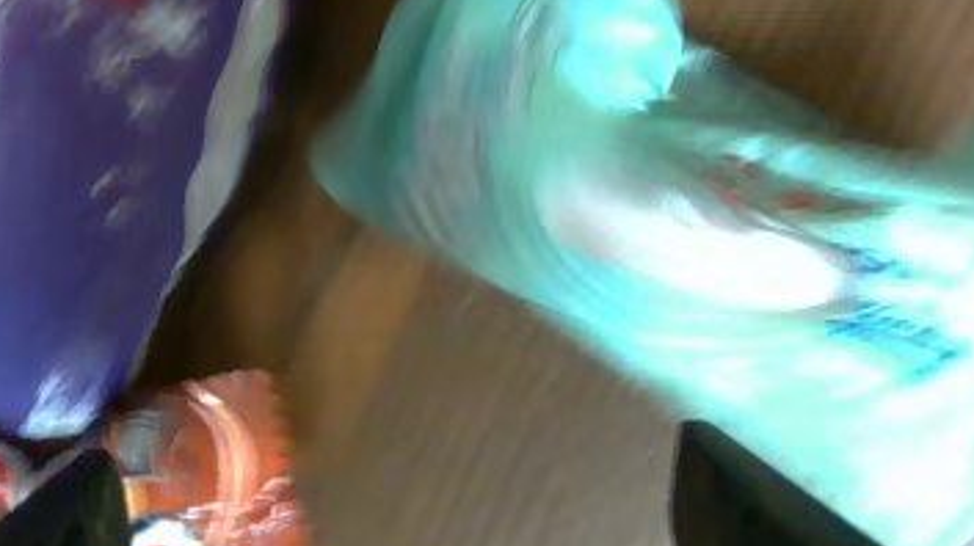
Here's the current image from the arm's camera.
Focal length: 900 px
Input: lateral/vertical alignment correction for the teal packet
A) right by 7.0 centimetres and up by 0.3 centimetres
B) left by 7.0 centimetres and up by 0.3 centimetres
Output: A
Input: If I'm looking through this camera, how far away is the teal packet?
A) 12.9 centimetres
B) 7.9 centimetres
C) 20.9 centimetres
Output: A
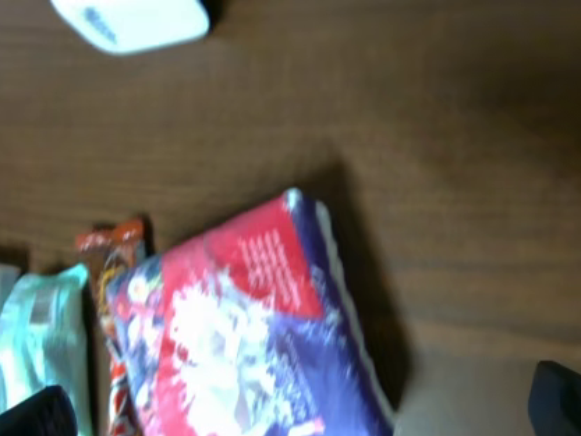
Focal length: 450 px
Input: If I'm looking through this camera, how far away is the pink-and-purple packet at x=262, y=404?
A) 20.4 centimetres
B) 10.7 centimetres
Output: A
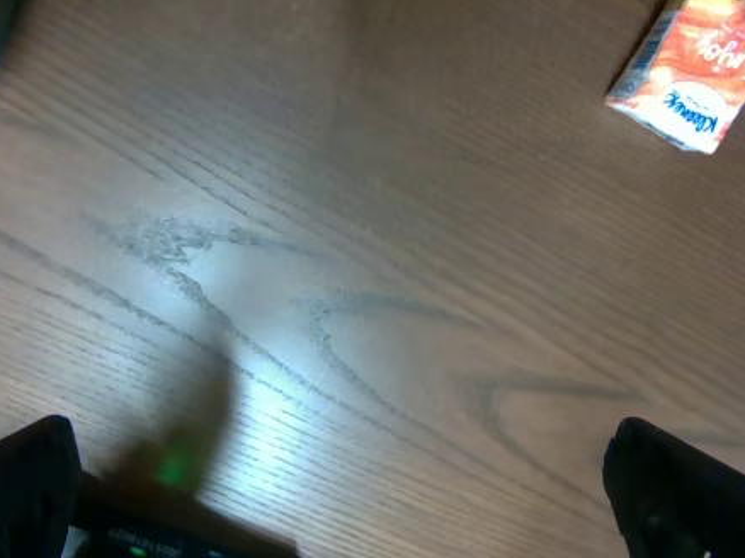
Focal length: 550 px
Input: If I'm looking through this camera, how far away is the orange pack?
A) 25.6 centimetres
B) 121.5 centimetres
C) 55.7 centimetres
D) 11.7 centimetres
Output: A
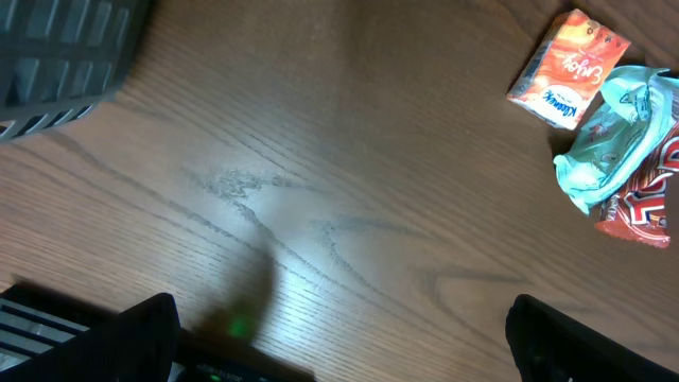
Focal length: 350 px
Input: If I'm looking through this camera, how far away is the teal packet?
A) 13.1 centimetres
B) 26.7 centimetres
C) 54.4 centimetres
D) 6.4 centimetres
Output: B
